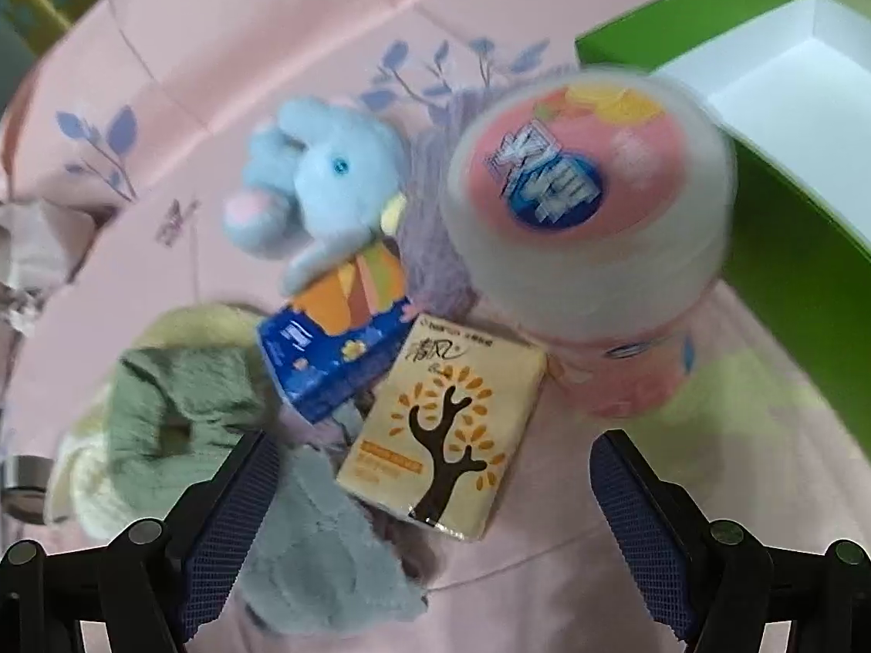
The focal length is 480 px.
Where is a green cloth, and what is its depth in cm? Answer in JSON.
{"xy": [169, 412], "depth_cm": 18.9}
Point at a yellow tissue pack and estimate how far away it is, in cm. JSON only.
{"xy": [446, 434], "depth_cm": 15.3}
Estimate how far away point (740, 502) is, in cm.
12.7
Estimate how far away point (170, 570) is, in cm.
6.3
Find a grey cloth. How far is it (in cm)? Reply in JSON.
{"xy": [322, 558], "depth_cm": 15.9}
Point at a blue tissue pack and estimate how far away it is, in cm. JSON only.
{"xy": [340, 336], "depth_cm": 18.8}
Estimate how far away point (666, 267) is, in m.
0.077
